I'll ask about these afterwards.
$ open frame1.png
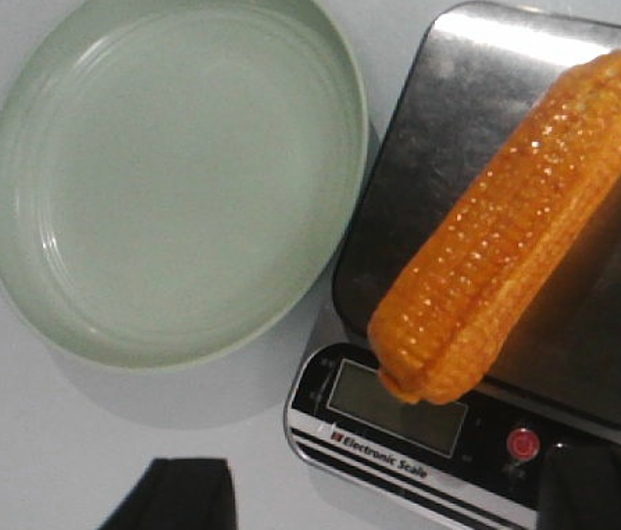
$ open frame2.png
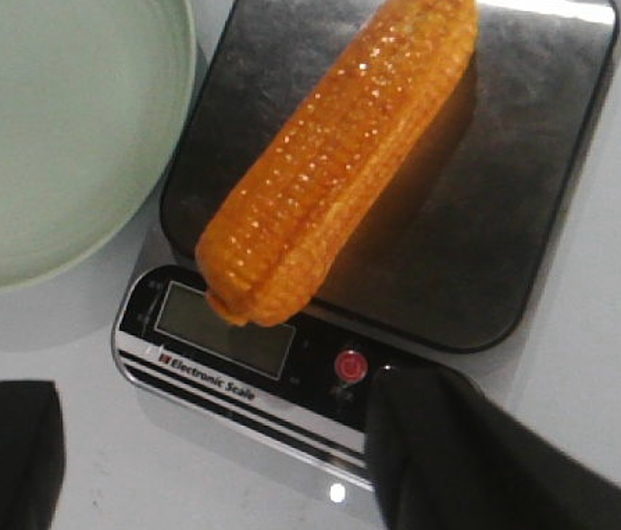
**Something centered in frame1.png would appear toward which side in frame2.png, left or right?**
Left

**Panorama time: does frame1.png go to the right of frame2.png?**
No

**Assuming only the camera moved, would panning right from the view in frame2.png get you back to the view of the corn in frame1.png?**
No

